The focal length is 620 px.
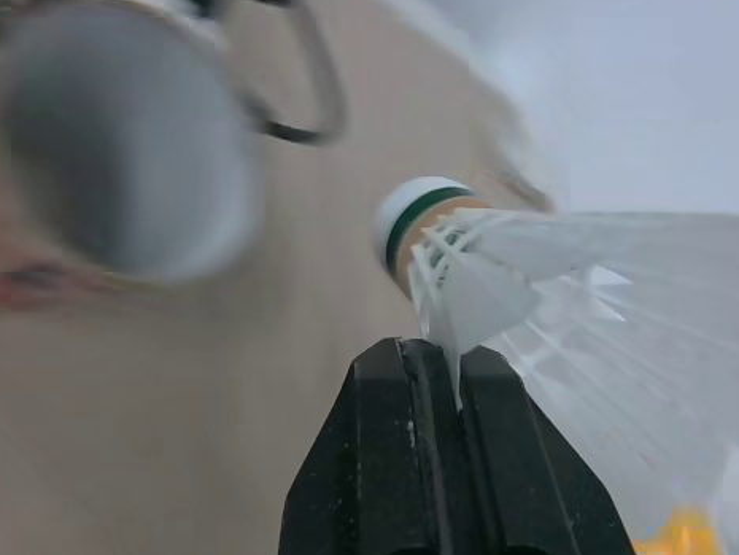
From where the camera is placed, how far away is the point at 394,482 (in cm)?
6.1

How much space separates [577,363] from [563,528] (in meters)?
0.07

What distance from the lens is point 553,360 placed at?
0.12 metres

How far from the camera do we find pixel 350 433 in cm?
6.9

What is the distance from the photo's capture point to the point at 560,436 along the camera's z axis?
7.0 centimetres

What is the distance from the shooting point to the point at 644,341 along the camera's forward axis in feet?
0.41

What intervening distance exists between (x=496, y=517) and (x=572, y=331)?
7.0 centimetres

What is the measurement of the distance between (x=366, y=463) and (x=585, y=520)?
2.2 centimetres

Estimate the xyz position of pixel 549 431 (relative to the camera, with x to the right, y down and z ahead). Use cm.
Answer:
(2.0, 1.7, 7.0)

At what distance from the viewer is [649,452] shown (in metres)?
0.13

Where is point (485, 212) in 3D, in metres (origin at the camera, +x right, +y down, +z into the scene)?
(0.022, -0.012, 0.117)

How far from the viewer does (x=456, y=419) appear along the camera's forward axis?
71 mm

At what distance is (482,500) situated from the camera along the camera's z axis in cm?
6.1

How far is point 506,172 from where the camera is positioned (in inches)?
28.49

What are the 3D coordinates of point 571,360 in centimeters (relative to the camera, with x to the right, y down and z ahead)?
(4.0, 1.6, 12.4)
